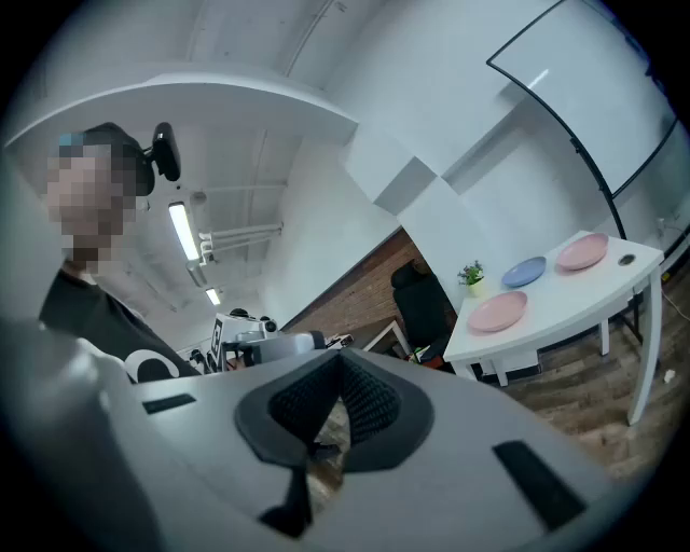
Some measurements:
(1) Between pixel <233, 201> and pixel <485, 353>, which is at greater depth?
Solution: Pixel <233, 201> is farther.
(2) Between pixel <359, 305> and pixel <278, 245>, which is at greater depth?
Solution: Pixel <278, 245> is farther.
(3) Between pixel <266, 284> and pixel <293, 295>, which is at greater depth?
Solution: Pixel <266, 284> is farther.
(4) How far into the scene is pixel <265, 184>, counting from the camera? Use centimeters.
Solution: 209 cm from the camera.
(5) I'm wondering how far pixel <266, 284> is from pixel <359, 305>. Use centimeters.
Solution: Best guess: 329 cm.
(6) Any idea how far pixel <278, 245> is from pixel <293, 295>? Use centimeters.
Solution: approx 103 cm
